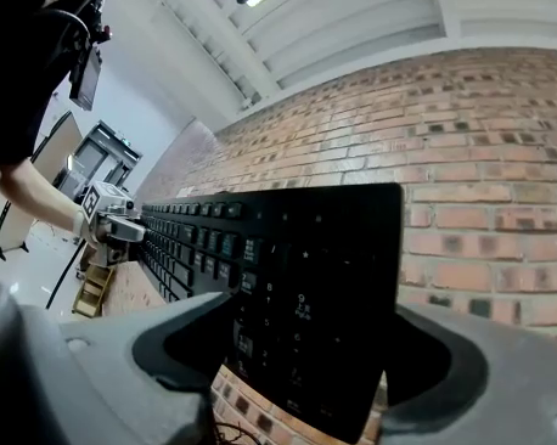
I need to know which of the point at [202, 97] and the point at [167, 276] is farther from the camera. point at [202, 97]
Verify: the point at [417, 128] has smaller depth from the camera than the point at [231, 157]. Yes.
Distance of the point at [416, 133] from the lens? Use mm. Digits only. 424
